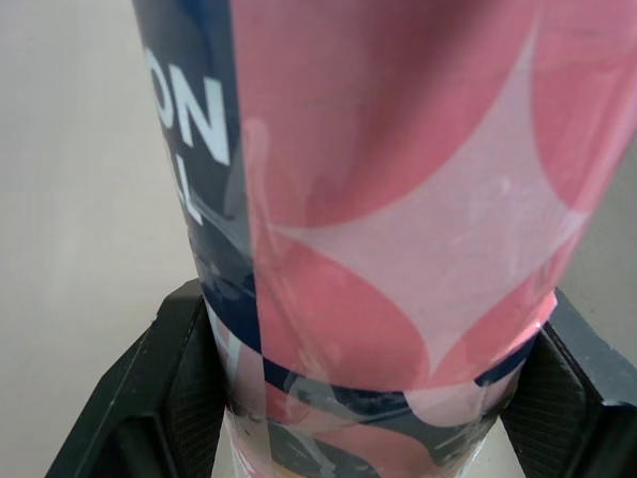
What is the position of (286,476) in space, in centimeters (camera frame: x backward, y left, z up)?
(-7.2, 0.6, -4.1)

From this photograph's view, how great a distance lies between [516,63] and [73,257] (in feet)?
0.423

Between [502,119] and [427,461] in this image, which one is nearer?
[502,119]

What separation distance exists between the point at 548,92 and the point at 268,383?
51 mm

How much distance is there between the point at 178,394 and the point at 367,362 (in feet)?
0.094

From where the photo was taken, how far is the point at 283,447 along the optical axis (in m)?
0.067

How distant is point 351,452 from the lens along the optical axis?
0.062 metres

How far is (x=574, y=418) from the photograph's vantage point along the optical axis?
0.059 meters

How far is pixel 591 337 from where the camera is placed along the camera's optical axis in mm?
64

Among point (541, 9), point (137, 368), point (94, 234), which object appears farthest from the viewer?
point (94, 234)

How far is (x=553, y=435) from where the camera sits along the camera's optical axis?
6.3 cm

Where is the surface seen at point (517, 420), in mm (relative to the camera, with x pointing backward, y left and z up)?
(-72, -35, -32)

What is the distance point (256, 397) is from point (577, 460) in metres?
0.048

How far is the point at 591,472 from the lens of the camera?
5.9cm

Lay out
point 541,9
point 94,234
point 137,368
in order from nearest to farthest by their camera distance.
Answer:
point 541,9 < point 137,368 < point 94,234

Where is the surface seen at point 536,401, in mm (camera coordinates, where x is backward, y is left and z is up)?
(-67, -35, -26)

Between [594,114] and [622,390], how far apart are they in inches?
1.49

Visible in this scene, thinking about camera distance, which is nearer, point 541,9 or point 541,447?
point 541,9

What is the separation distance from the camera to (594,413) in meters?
0.056

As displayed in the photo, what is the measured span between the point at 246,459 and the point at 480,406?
4.7 cm

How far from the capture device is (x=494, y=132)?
44 millimetres

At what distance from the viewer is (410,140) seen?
4.4 centimetres

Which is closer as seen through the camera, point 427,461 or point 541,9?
point 541,9
